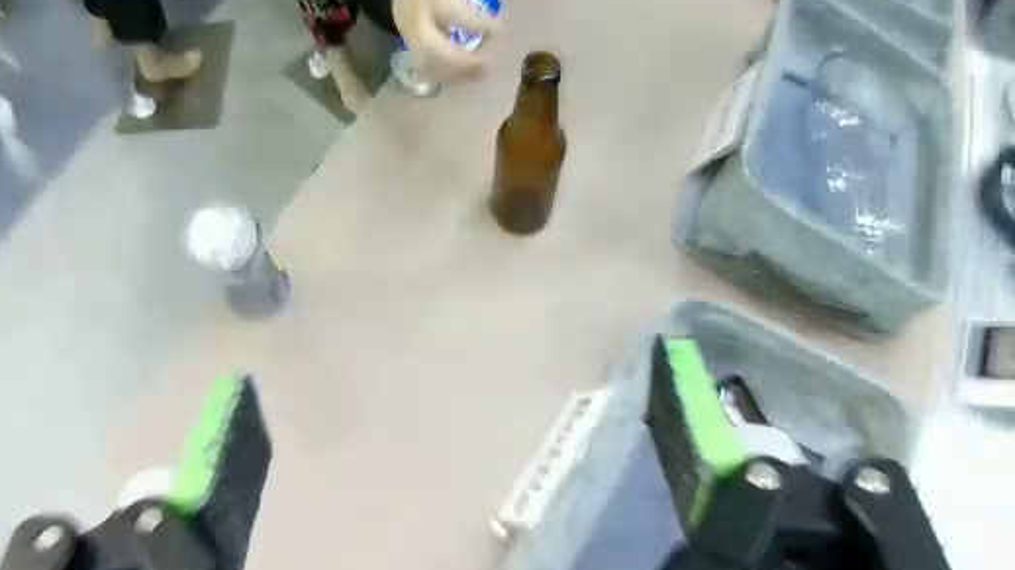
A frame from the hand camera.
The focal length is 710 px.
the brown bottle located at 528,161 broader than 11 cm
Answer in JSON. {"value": false}
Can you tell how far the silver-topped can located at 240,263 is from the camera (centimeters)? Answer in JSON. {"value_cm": 48}
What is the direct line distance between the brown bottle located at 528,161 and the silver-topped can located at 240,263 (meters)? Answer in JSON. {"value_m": 0.22}
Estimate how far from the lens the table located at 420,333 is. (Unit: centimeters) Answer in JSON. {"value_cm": 55}
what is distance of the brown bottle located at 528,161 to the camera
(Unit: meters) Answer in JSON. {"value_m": 0.51}
